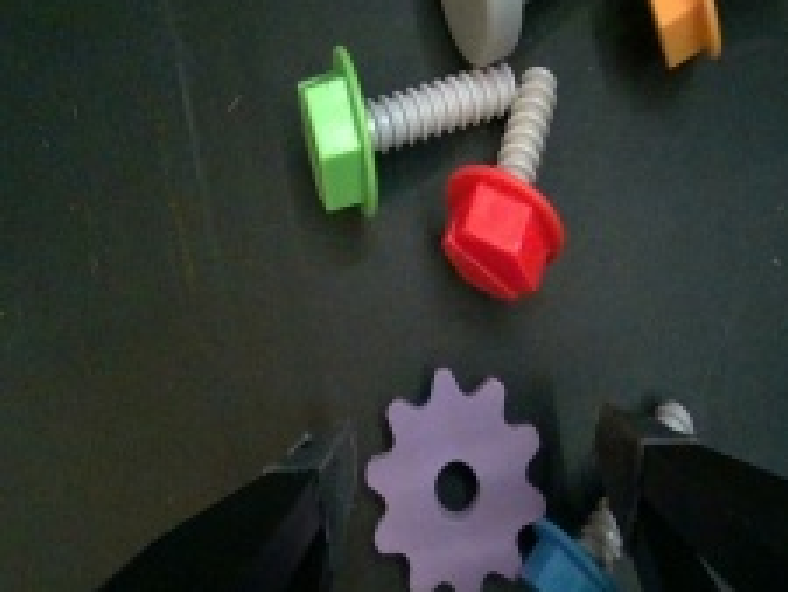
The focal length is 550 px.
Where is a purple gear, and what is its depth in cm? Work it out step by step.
Position in the image: (439, 544)
Edges: (368, 469), (542, 507)
Size in the image = √((542 - 368)² + (507 - 469)²) = 178 px
Real size ≈ 5.1 cm
Distance = focal length × real size / size in the image = 550 × 5.1 / 178 = 15.8 cm
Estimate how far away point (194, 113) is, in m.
0.162
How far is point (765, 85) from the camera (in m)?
0.169
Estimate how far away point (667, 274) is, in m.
0.168
